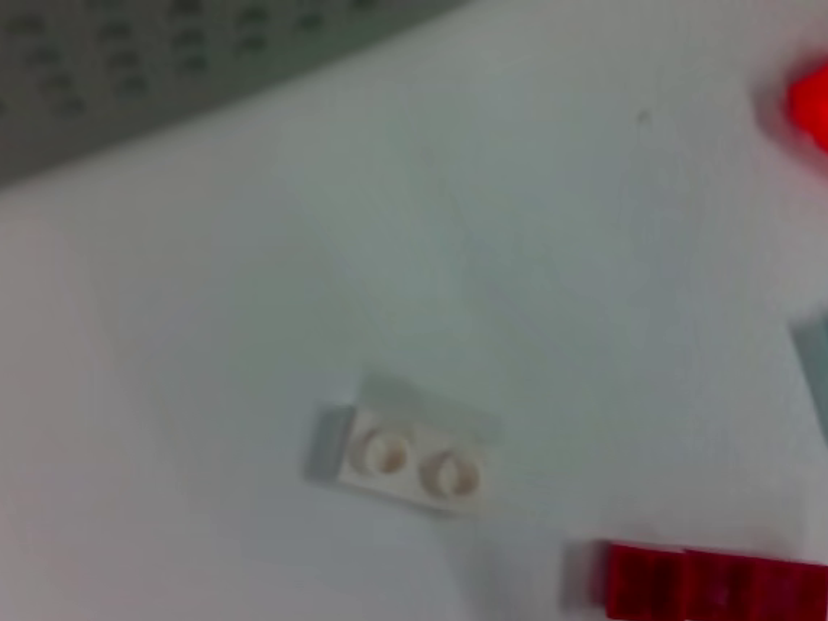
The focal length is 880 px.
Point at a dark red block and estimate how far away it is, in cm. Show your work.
Pixel: (646, 589)
Endpoints: (609, 580), (685, 590)
Span in pixels = sqrt((685 - 609)^2 + (590 - 580)^2) = 77 px
Real span ≈ 1.6 cm
Depth = focal length * real span / span in pixels = 880 * 1.6 / 77 = 18.3 cm
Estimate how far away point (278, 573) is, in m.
0.183
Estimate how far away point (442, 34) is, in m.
0.193
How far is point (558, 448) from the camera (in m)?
0.196
